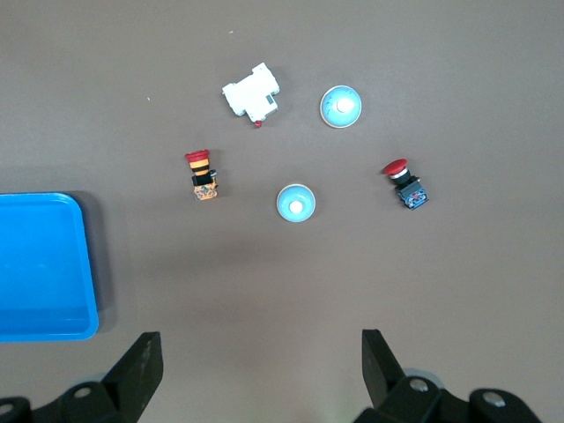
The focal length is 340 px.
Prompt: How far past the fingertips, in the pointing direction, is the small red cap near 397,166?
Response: Looks like 15.0 in.

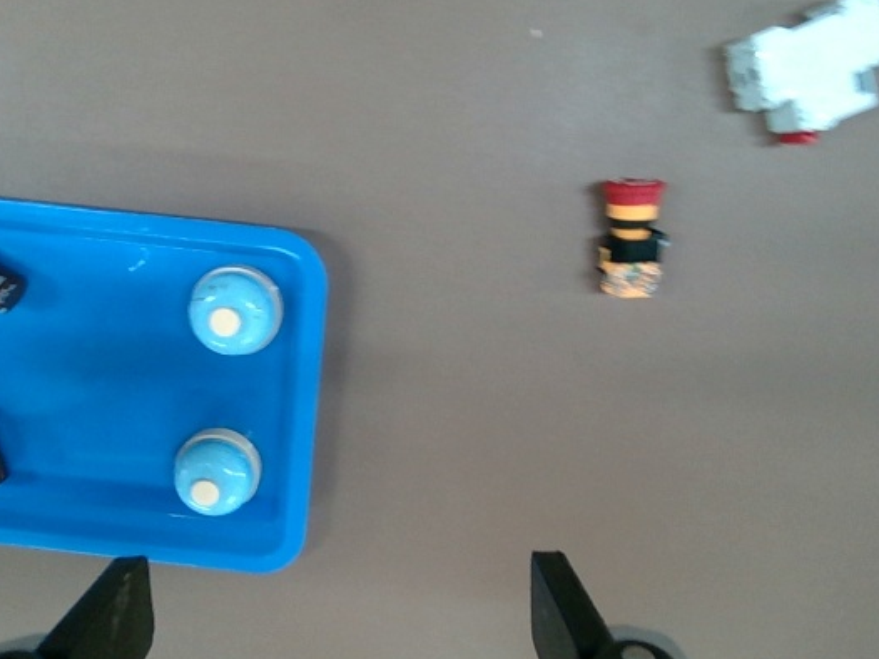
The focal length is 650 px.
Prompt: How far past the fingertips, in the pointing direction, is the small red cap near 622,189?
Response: Looks like 10.5 in.

